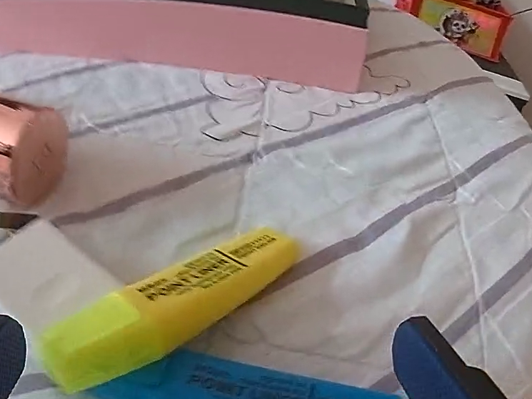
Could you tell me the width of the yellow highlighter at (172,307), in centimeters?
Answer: Somewhere near 2.4 centimeters.
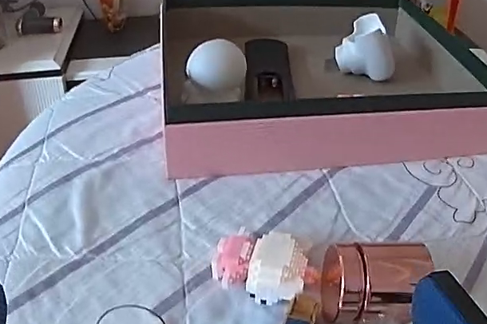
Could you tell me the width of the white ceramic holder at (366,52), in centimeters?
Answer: Somewhere near 5.7 centimeters.
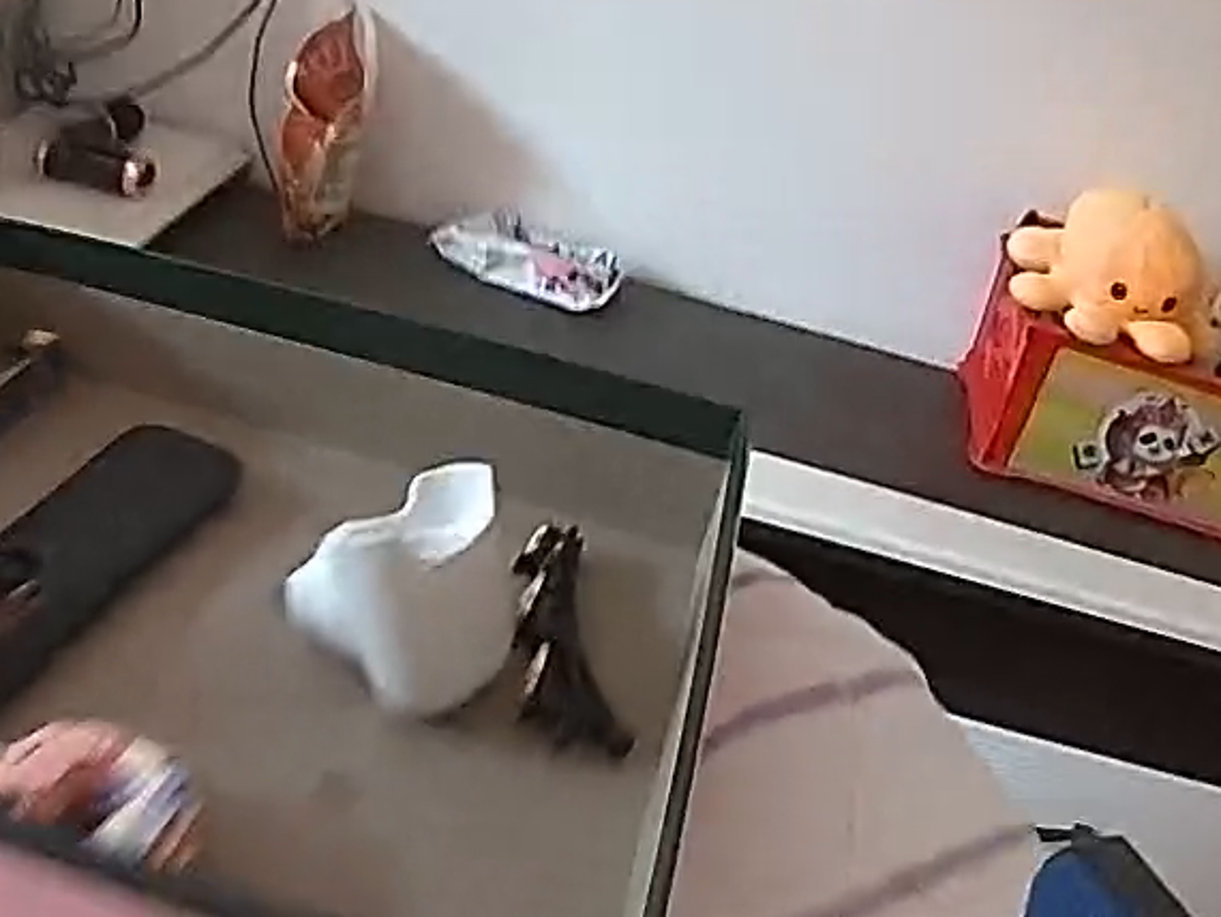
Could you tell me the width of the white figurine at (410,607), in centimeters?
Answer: Somewhere near 5.6 centimeters.
